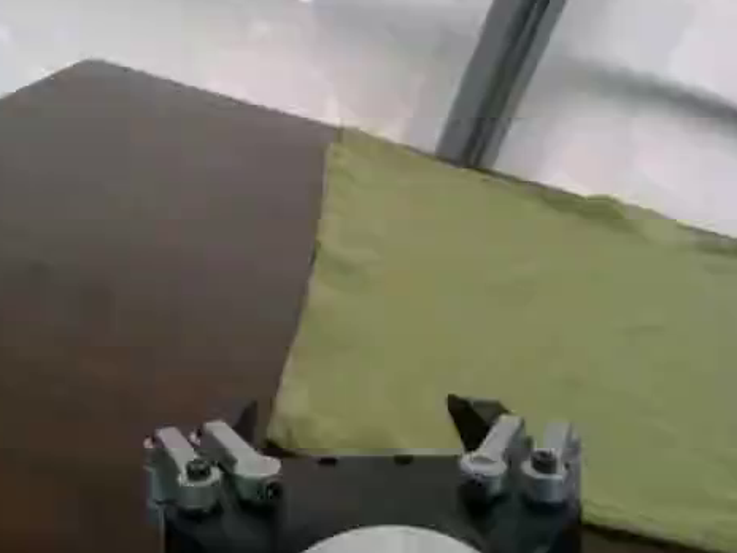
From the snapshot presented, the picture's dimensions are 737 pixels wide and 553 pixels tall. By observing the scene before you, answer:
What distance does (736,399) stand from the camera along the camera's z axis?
1.263 feet

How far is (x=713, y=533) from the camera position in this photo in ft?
0.89

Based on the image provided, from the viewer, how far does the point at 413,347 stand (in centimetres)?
32.9

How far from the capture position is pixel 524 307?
0.41m

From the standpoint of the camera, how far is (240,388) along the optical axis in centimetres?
25.8

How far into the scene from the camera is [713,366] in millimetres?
413

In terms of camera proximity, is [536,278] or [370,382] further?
[536,278]

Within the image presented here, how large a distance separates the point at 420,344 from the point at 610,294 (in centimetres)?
21.8

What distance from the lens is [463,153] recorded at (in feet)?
2.55

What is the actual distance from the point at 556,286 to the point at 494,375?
5.95 inches

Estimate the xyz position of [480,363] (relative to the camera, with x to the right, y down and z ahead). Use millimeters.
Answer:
(70, 55, 336)

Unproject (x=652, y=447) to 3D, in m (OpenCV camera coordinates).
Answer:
(0.166, 0.100, 0.317)

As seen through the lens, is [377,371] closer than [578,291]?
Yes

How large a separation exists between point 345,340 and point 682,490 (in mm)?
202

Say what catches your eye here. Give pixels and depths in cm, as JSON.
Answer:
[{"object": "shirt", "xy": [540, 326], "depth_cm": 39.1}]

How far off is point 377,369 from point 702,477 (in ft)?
0.64

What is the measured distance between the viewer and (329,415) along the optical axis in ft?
0.86
